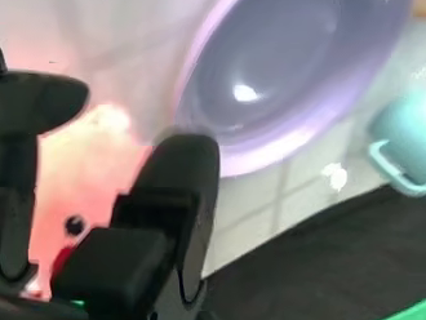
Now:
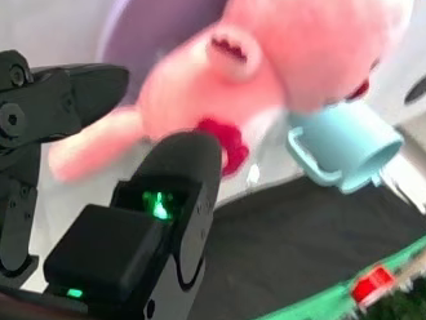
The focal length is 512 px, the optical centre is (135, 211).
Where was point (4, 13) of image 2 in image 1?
[87, 71]
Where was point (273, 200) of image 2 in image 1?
[357, 208]
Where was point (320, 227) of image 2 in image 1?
[412, 233]
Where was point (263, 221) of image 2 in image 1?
[349, 231]
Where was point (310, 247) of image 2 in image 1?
[402, 254]
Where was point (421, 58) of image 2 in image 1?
out of view
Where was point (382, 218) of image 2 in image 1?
out of view
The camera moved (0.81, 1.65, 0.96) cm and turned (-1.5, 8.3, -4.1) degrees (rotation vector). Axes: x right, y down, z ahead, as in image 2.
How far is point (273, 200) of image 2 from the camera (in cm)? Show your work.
Match in image 1: (357, 208)
Lens distortion: small
Corrected for the turn = (357, 208) rotated by (1.5, -8.3, 4.1) degrees = (274, 208)
Shift in y = 208 - 200 = 8 px, too small to triangulate
Depth by eye ≈ 102.0 cm
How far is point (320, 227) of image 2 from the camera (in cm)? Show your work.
Match in image 1: (412, 233)
Lens distortion: small
Corrected for the turn = (412, 233) rotated by (1.5, -8.3, 4.1) degrees = (321, 235)
Shift in y = 235 - 227 = 8 px, too small to triangulate
Depth by eye ≈ 101.0 cm
